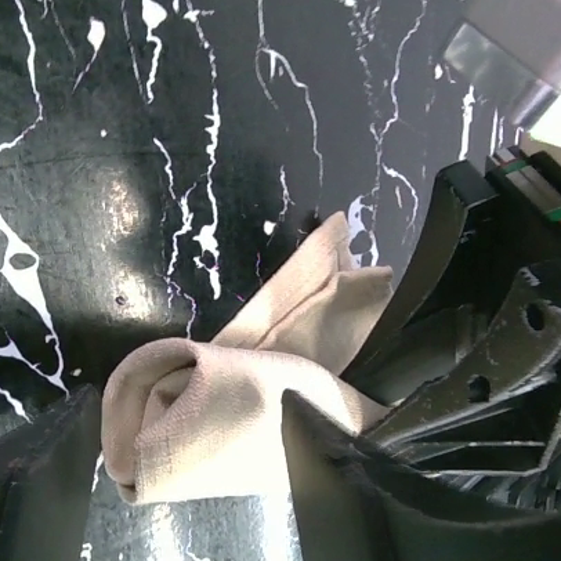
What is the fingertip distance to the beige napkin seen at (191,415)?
Roughly 10 millimeters.

